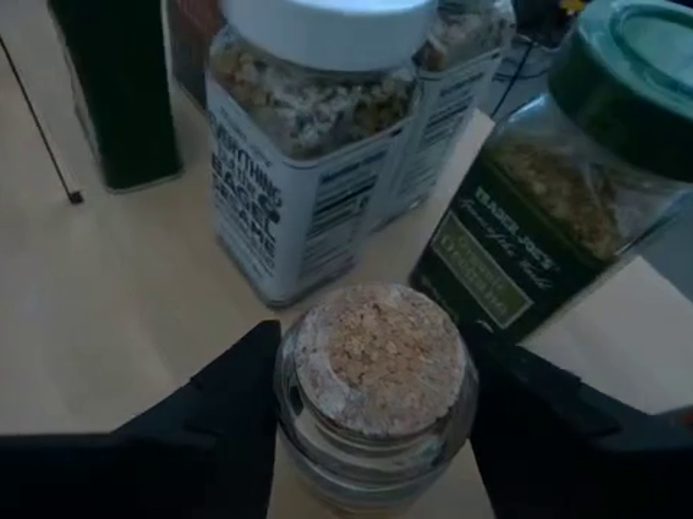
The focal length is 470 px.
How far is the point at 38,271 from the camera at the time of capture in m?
0.307

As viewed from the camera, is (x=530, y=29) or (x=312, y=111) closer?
(x=312, y=111)

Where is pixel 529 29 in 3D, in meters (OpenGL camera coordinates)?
(0.870, 1.100, -2.276)

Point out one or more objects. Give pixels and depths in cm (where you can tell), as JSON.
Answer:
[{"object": "white-lidded jar", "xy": [318, 137]}, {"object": "cork-topped jar", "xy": [377, 378], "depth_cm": 8.4}]

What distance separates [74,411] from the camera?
265 mm

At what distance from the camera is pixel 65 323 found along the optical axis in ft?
0.958

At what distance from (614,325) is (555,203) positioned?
0.312 metres

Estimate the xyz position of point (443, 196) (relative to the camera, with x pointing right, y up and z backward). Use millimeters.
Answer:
(85, 55, -418)

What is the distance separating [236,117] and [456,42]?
0.226 feet

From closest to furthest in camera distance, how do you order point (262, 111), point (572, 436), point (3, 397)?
point (572, 436) → point (262, 111) → point (3, 397)

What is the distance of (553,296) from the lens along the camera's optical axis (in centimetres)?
13.0

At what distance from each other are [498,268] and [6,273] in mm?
317

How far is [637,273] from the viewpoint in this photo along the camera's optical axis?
1.348 ft

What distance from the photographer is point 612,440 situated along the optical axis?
0.194 feet

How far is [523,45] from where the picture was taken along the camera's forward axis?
222.9 centimetres

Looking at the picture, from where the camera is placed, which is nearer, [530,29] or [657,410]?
[657,410]

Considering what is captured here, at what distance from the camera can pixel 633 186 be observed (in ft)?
0.350

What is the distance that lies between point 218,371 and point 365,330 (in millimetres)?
28
